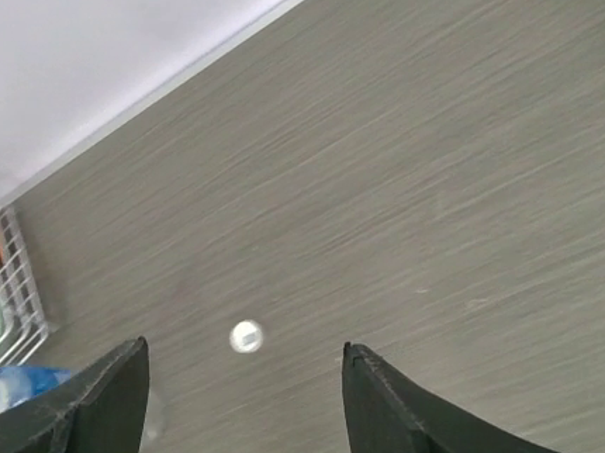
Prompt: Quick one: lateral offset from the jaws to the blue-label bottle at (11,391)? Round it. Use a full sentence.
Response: Measured sideways from the fingers, the position of the blue-label bottle at (11,391) is 19 centimeters left.

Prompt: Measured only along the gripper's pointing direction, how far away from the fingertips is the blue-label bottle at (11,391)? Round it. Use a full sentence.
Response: Depth-wise, along the approach, the blue-label bottle at (11,391) lies in front of the fingers by 14 centimeters.

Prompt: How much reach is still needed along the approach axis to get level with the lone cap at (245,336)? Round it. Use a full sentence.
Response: Ignoring sideways offset, the lone cap at (245,336) is ahead of the fingertips along the gripper's axis by 24 centimeters.

